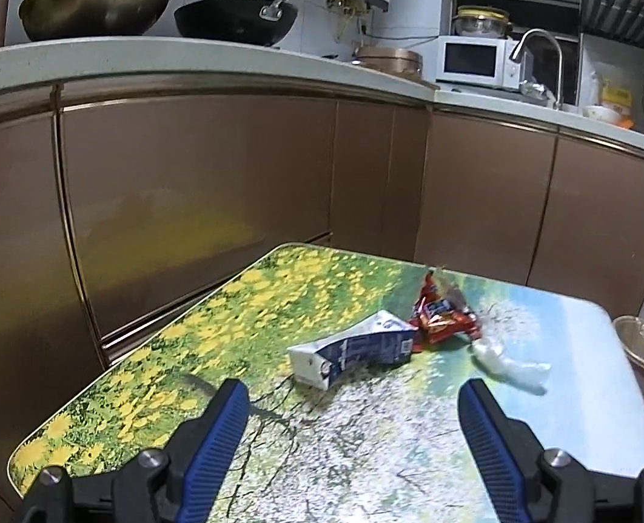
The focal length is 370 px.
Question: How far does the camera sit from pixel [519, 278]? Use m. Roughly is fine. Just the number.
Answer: 1.19

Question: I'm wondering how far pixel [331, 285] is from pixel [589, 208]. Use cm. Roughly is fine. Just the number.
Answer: 97

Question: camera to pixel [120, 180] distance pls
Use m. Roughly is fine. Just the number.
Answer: 0.41

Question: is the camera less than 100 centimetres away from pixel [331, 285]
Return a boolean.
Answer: True

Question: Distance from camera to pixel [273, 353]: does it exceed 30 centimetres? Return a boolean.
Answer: True

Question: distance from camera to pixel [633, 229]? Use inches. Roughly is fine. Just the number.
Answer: 35

